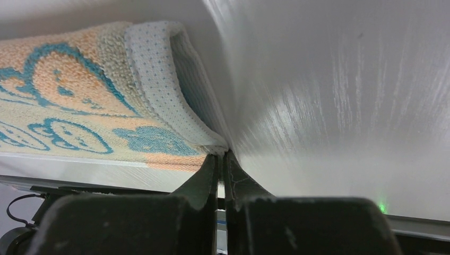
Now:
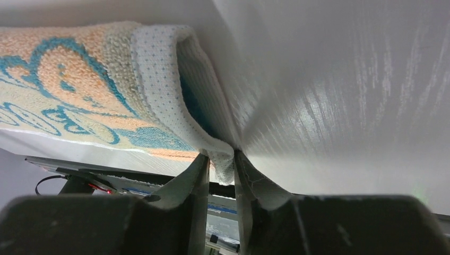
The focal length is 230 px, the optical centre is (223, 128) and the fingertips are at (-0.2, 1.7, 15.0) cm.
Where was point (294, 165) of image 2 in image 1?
[276, 166]
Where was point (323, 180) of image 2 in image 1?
[302, 181]
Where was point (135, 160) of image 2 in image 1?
[122, 174]
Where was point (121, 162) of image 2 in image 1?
[105, 177]
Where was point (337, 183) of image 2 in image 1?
[315, 185]
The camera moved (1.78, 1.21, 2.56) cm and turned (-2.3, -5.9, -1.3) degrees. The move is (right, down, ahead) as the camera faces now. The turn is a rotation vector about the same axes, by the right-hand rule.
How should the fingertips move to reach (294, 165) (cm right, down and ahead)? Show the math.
Same point in image 1: (276, 166)
Lens distortion: small
Without the rotation = (276, 166) rotated by (2.3, 5.9, 1.3) degrees = (300, 159)
Parallax in x = 300 - 294 = 6 px, too small to triangulate
Estimated depth ≈ 14.0 cm
Right of the camera = (x - centre x) × depth / focal length = (294 - 223) × 14.0 / 230 = 4.3 cm
Down from the camera = (y - centre y) × depth / focal length = (165 - 128) × 14.0 / 230 = 2.3 cm
Offset = (right, down, depth) - fingertips = (4.3, 2.3, 14.0) - (-0.2, 1.7, 15.0) = (4.5, 0.6, -1.0) cm
Is that point where the fingertips would close? maybe
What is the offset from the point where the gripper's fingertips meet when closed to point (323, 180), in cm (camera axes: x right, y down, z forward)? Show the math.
Same point in image 1: (302, 181)
Lens distortion: small
Without the rotation = (302, 181) rotated by (2.3, 5.9, 1.3) degrees = (328, 175)
Parallax in x = 328 - 323 = 5 px, too small to triangulate
Estimated depth ≈ 14.4 cm
Right of the camera = (x - centre x) × depth / focal length = (323 - 223) × 14.4 / 230 = 6.3 cm
Down from the camera = (y - centre y) × depth / focal length = (180 - 128) × 14.4 / 230 = 3.3 cm
Offset = (right, down, depth) - fingertips = (6.3, 3.3, 14.4) - (-0.2, 1.7, 15.0) = (6.5, 1.6, -0.6) cm
Is that point where the fingertips would close? no
